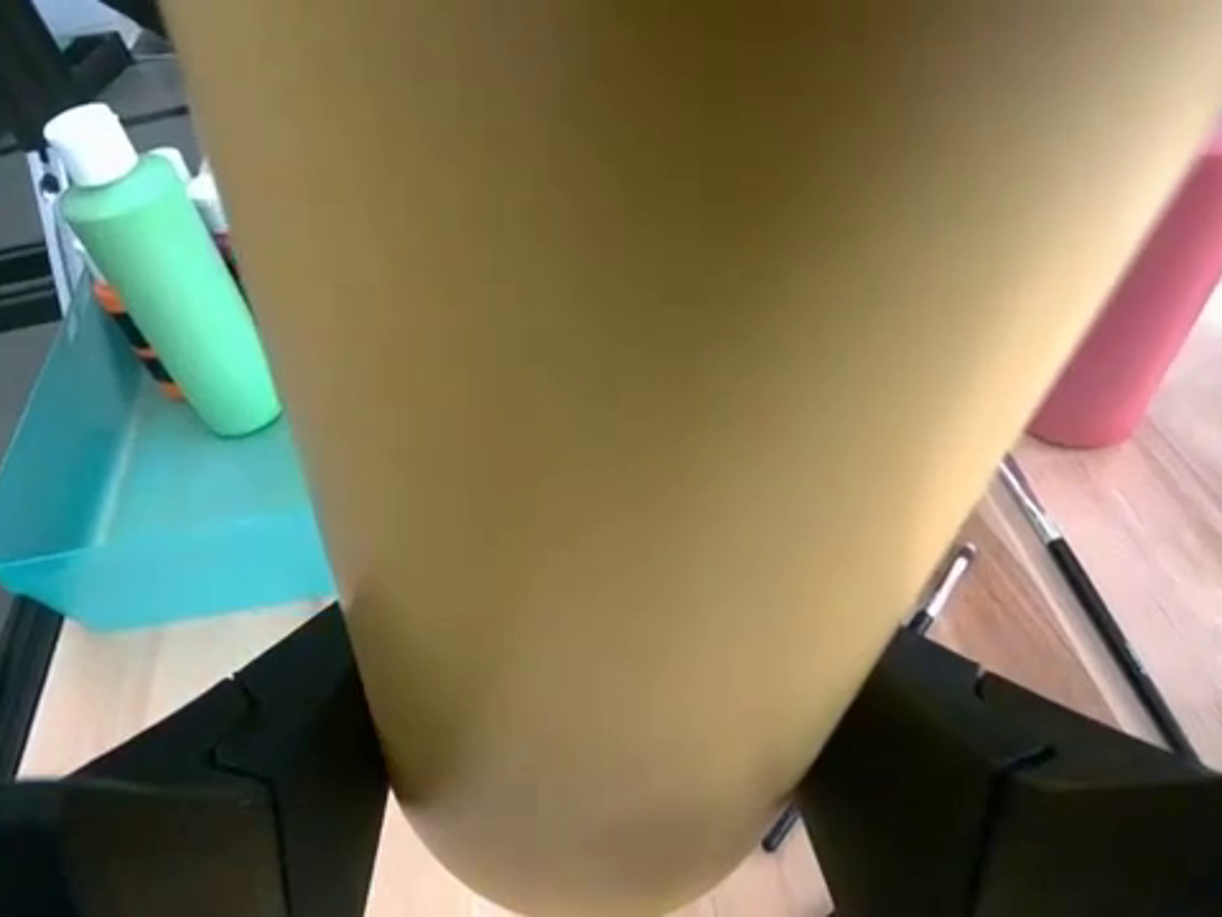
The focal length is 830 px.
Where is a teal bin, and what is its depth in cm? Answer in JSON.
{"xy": [80, 518], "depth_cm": 39.7}
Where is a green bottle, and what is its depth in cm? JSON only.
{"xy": [126, 205], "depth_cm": 33.4}
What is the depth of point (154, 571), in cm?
32.7
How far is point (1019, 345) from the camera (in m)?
0.042
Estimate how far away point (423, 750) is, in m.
0.075
